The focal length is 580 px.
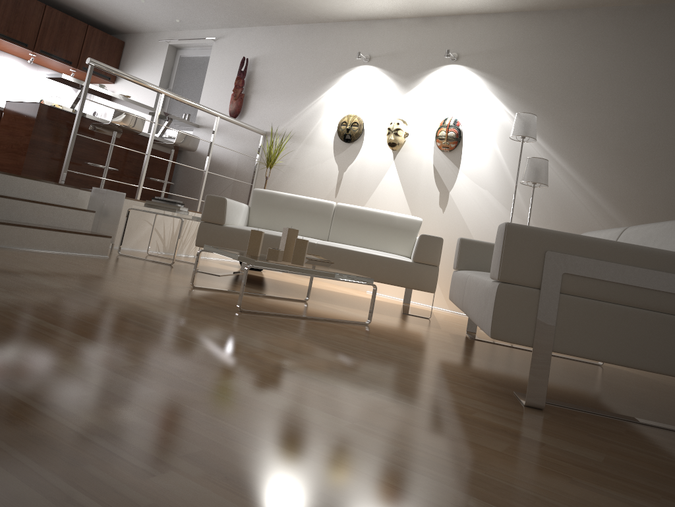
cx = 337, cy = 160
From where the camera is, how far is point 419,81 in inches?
226

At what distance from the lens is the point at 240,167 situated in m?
6.71

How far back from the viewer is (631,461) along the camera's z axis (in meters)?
1.46

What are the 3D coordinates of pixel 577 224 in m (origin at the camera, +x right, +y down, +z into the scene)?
(1.95, 0.51, 4.69)

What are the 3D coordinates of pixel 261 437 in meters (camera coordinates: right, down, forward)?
(-0.15, 0.54, 1.13)

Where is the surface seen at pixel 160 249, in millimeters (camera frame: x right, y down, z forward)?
(-1674, 839, 5461)

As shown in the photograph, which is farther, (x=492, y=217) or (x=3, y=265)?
(x=492, y=217)

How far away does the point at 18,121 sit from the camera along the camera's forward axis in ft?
19.0

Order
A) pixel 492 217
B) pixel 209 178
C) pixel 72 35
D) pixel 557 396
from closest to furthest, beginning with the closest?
pixel 557 396, pixel 492 217, pixel 209 178, pixel 72 35

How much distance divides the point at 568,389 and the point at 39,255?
117 inches

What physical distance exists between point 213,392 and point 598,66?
4511mm

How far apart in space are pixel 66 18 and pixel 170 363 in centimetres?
722

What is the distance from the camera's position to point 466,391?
6.28 feet

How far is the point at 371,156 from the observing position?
5834mm

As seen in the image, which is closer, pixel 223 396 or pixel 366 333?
pixel 223 396

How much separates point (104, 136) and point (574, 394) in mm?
5474

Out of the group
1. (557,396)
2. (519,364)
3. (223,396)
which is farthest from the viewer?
(519,364)

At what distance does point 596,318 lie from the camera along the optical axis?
73.6 inches

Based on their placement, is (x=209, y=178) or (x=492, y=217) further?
(x=209, y=178)

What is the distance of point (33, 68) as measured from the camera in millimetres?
7929

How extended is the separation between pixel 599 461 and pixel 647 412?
93cm

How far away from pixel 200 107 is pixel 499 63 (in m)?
2.92

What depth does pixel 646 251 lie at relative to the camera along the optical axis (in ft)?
6.20
